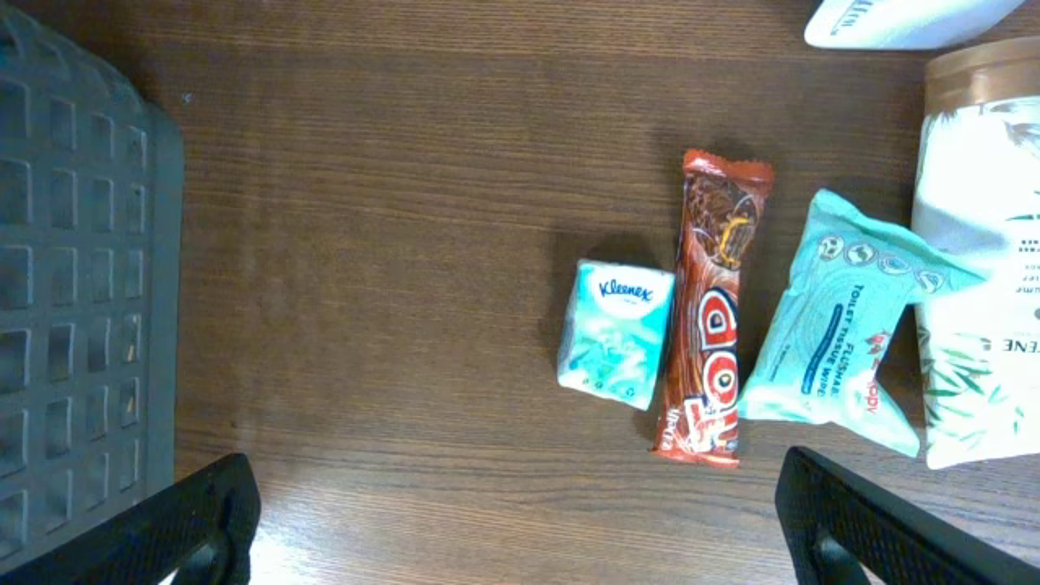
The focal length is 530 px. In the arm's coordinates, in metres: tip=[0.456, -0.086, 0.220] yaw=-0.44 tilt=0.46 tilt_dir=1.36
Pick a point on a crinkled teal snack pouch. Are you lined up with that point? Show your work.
Crinkled teal snack pouch: at (868, 268)
Where the gripper would land: (561, 348)
Error right in the picture: about 0.150 m
Error up in the picture: about 0.045 m
Picture right, in the arm's axes = (cos(yaw), sin(yaw)) = (cos(-0.44), sin(-0.44)) = (0.905, -0.426)
Picture up, in the arm's axes = (-sin(yaw), cos(yaw)) = (0.426, 0.905)
Move = error right * picture right + error up * picture up = 0.150 * (0.905, -0.426) + 0.045 * (0.426, 0.905) = (0.155, -0.023) m
Goal = tip + move = (0.456, -0.086) + (0.155, -0.023) = (0.611, -0.109) m
Length of the move = sqrt(0.155^2 + (-0.023)^2) = 0.157 m
Lined up (within 0.02 m)? 0.157 >= 0.02, so no
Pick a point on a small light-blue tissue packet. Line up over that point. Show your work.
Small light-blue tissue packet: at (615, 327)
Where the gripper would land: (561, 348)
Error right in the picture: about 0.030 m
Error up in the picture: about 0.014 m
Picture right, in the arm's axes = (cos(yaw), sin(yaw)) = (cos(-0.44), sin(-0.44)) = (0.905, -0.426)
Picture up, in the arm's axes = (-sin(yaw), cos(yaw)) = (0.426, 0.905)
Move = error right * picture right + error up * picture up = 0.030 * (0.905, -0.426) + 0.014 * (0.426, 0.905) = (0.033, 0.000) m
Goal = tip + move = (0.456, -0.086) + (0.033, 0.000) = (0.489, -0.086) m
Length of the move = sqrt(0.033^2 + 0.000^2) = 0.033 m
Lined up to begin with (within 0.02 m)? 0.033 >= 0.02, so no
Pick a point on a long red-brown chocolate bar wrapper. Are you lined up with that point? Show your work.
Long red-brown chocolate bar wrapper: at (727, 187)
Where the gripper would land: (561, 348)
Error right in the picture: about 0.089 m
Error up in the picture: about 0.090 m
Picture right, in the arm's axes = (cos(yaw), sin(yaw)) = (cos(-0.44), sin(-0.44)) = (0.905, -0.426)
Picture up, in the arm's axes = (-sin(yaw), cos(yaw)) = (0.426, 0.905)
Move = error right * picture right + error up * picture up = 0.089 * (0.905, -0.426) + 0.090 * (0.426, 0.905) = (0.119, 0.044) m
Goal = tip + move = (0.456, -0.086) + (0.119, 0.044) = (0.575, -0.042) m
Length of the move = sqrt(0.119^2 + 0.044^2) = 0.127 m
Lined up (within 0.02 m)? 0.127 >= 0.02, so no
